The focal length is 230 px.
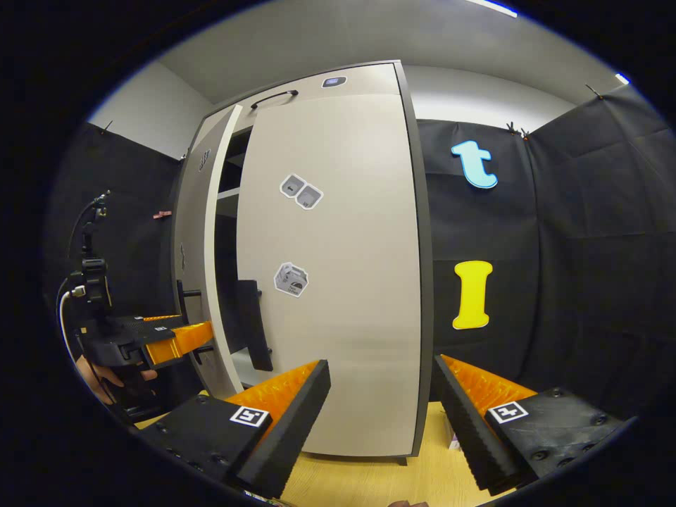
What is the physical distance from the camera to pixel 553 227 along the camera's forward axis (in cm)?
63.2

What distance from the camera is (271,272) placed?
307 mm

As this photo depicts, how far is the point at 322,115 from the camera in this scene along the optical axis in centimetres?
31.3

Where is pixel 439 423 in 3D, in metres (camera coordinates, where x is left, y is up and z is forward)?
(-0.293, -0.631, 0.478)

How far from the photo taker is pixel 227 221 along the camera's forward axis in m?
0.578

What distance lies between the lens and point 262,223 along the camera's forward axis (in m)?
0.314

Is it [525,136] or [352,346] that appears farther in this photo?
[525,136]

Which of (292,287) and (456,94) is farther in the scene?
(456,94)

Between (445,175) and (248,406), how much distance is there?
1052 mm

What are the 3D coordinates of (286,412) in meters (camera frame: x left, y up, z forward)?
(0.028, -0.081, 0.077)

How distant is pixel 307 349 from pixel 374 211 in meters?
0.235

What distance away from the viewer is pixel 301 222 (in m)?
0.302

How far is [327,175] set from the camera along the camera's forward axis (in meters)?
0.301

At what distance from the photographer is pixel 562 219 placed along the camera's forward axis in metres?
0.573

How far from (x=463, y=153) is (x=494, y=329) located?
0.947 meters

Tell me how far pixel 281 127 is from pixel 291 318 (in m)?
0.346

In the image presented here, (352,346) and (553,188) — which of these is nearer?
(352,346)
